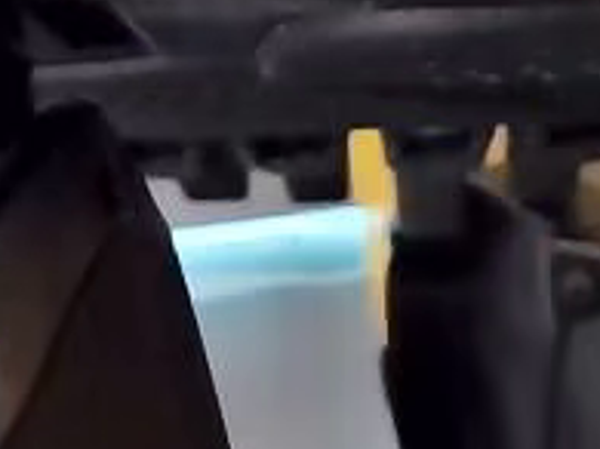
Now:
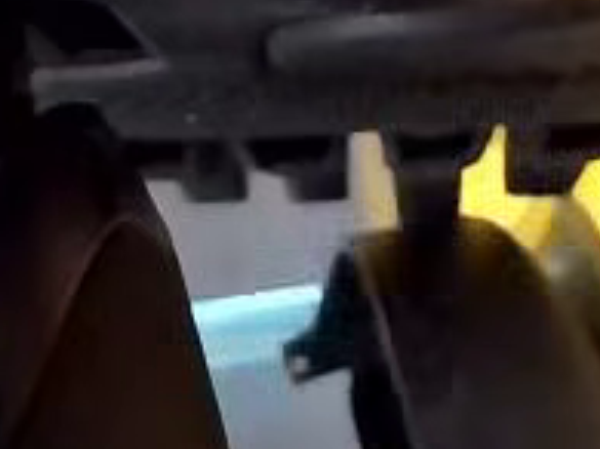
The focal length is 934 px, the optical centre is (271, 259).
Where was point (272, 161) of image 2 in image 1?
on the gripper
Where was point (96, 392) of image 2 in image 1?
on the gripper
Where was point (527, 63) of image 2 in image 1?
on the gripper
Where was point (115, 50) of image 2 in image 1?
on the gripper
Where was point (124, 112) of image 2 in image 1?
on the gripper
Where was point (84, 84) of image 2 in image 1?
on the gripper
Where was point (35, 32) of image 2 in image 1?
on the gripper
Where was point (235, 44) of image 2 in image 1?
on the gripper
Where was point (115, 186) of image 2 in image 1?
on the gripper
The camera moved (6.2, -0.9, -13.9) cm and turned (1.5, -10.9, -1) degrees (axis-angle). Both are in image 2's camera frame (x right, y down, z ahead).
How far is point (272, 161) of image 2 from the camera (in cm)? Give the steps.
Match in image 1: it moves with the camera, so can't triangulate
Depth ≈ 10.6 cm
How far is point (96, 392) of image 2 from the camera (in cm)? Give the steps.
Match in image 1: it moves with the camera, so can't triangulate
Depth ≈ 7.3 cm
